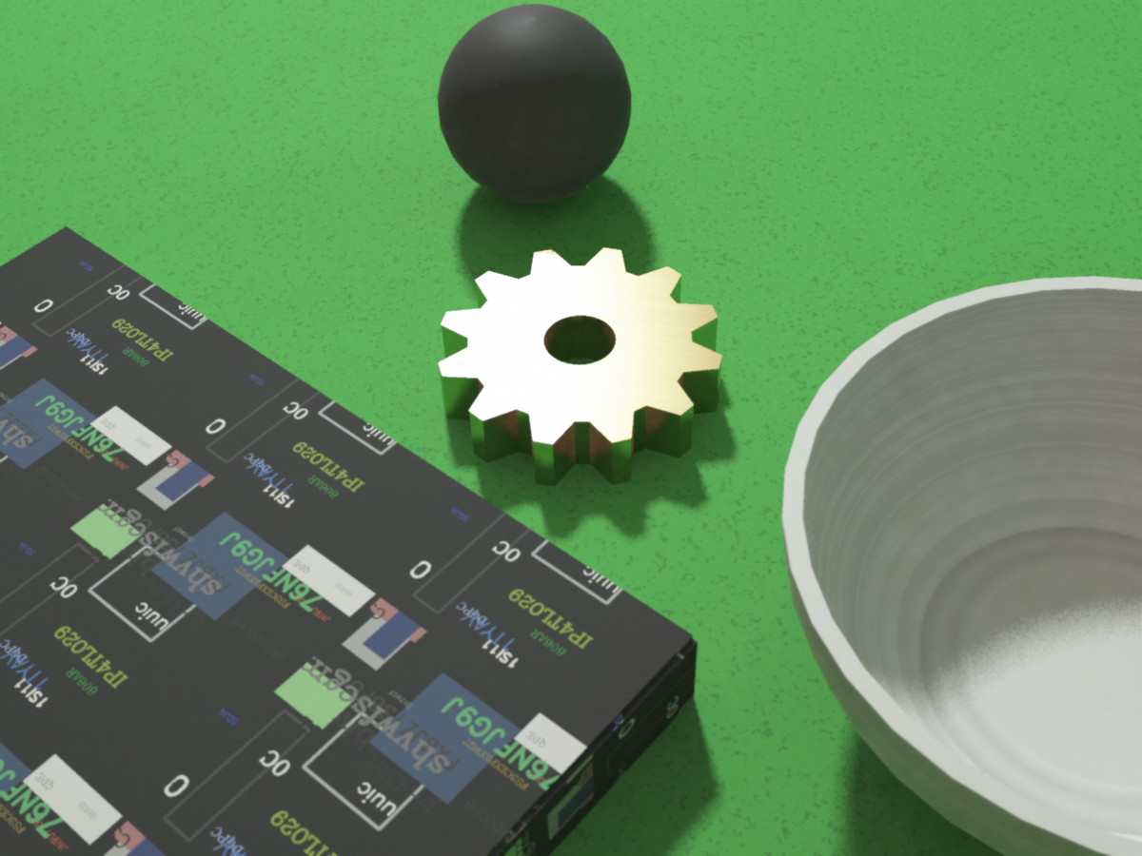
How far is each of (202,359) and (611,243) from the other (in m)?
0.096

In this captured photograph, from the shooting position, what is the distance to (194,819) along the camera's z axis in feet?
0.714

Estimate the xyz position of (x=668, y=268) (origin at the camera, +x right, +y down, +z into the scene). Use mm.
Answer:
(20, -33, 306)

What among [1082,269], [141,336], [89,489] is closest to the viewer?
[89,489]

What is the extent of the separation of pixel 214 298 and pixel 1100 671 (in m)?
0.193

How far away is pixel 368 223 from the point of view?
337 millimetres

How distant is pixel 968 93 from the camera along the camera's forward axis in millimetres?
366

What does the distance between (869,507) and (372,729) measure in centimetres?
9.1

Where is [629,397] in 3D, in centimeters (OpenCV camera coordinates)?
(1.1, -0.6, 28.1)

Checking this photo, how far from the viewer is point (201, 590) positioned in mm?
246

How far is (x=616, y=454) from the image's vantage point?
0.906ft

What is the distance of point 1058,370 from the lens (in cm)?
26.5

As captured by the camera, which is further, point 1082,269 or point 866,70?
point 866,70

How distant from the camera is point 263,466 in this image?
0.265 metres

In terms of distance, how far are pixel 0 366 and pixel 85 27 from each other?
14.9 cm

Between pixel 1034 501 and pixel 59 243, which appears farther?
pixel 59 243

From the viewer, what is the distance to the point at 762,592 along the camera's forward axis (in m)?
0.264
